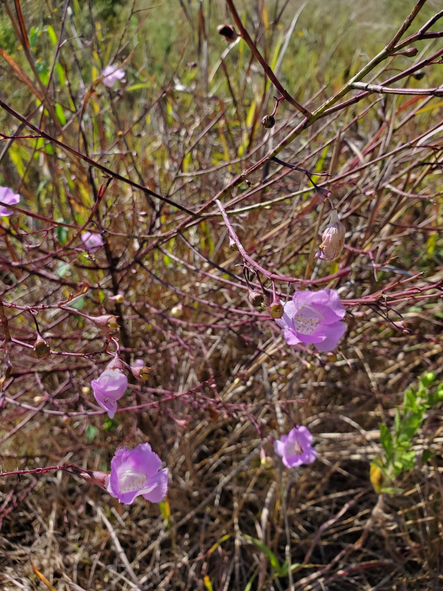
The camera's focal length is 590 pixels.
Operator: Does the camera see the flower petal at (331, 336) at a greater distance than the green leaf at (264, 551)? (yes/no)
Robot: no
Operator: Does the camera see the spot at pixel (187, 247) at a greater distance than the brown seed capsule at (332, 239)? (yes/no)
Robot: yes
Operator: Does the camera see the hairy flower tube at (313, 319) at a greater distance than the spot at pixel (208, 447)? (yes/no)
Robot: no
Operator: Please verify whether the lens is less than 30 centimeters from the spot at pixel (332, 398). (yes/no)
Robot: no
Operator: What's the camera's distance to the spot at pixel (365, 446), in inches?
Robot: 14.7 inches
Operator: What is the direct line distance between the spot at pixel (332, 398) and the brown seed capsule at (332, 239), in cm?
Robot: 19.2 centimeters
